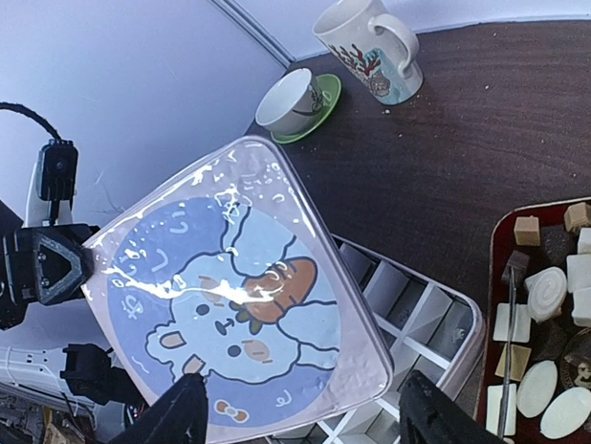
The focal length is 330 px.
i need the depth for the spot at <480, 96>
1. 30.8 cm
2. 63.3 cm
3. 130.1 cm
1
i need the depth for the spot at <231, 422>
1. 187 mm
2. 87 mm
1
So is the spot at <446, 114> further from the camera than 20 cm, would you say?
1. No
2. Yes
2
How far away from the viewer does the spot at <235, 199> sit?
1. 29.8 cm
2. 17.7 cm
2
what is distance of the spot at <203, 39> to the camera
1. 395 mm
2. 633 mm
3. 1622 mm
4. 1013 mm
2
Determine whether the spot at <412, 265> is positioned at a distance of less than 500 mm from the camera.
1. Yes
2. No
1
